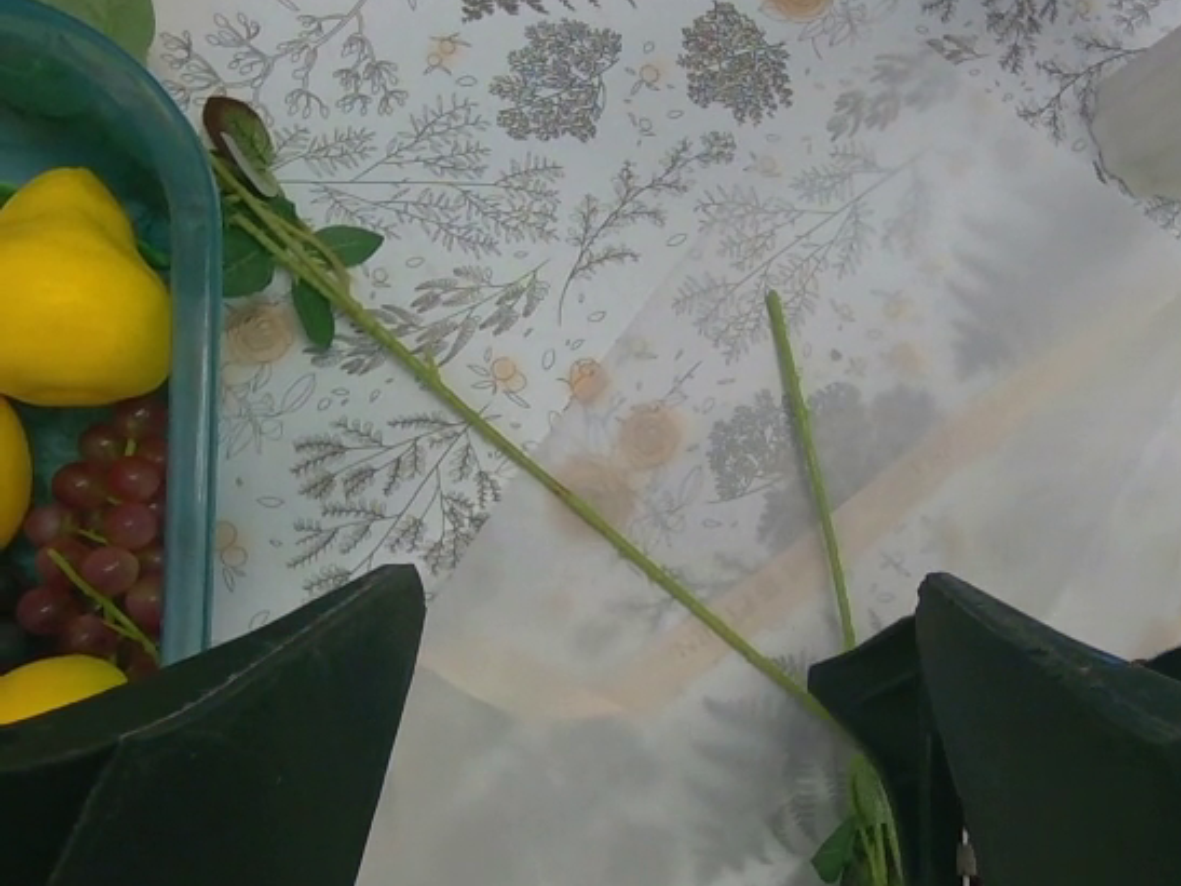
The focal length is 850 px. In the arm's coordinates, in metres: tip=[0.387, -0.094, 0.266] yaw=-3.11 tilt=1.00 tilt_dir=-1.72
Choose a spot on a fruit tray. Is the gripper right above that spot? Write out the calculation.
Fruit tray: at (83, 104)
Where the gripper would land: (529, 576)
Error right in the picture ≈ -0.166 m
Error up in the picture ≈ 0.164 m
Picture right, in the arm's axes = (cos(yaw), sin(yaw)) = (cos(-3.11), sin(-3.11)) = (-1.000, -0.032)
Picture up, in the arm's axes = (-sin(yaw), cos(yaw)) = (0.032, -1.000)
Move = error right × picture right + error up × picture up = -0.166 × (-1.000, -0.032) + 0.164 × (0.032, -1.000) = (0.171, -0.159) m
New position = tip + move = (0.387, -0.094) + (0.171, -0.159) = (0.558, -0.253) m
Length of the move = √(0.171² + (-0.159)²) = 0.233 m
Lined up (within 0.02 m)? 0.233 ≥ 0.02, so no
